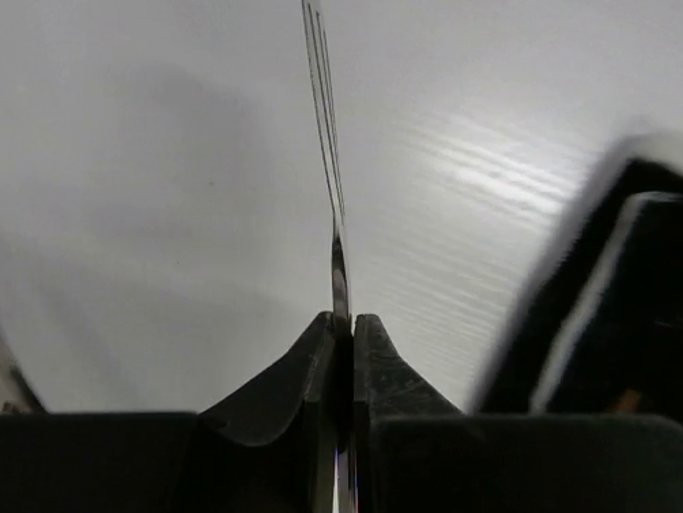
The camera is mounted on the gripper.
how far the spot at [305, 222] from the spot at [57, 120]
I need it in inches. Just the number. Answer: 4.0
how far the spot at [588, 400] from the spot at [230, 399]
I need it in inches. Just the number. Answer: 6.9
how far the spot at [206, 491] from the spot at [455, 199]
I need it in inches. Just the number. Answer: 7.5
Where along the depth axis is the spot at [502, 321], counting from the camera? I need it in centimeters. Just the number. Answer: 21.8
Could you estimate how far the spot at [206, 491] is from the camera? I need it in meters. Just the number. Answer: 0.041
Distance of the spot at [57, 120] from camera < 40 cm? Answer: yes
